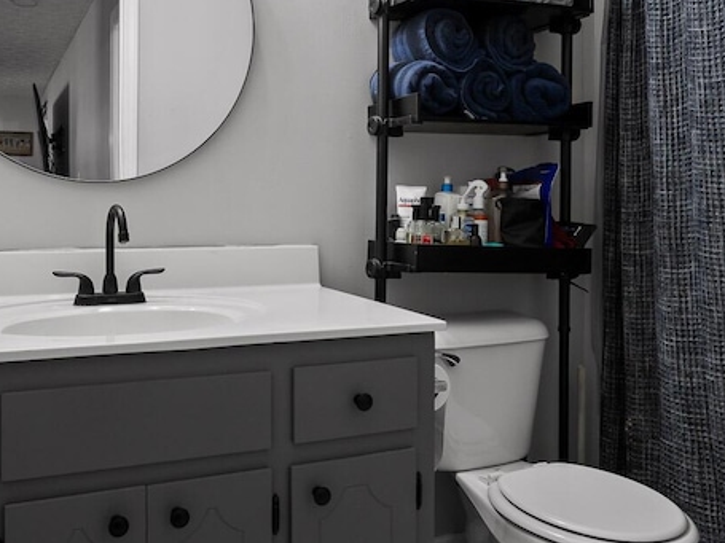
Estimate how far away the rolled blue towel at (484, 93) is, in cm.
199.9
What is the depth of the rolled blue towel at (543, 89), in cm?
205.1
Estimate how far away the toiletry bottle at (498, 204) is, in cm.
208.8
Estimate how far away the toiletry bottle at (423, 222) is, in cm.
195.5
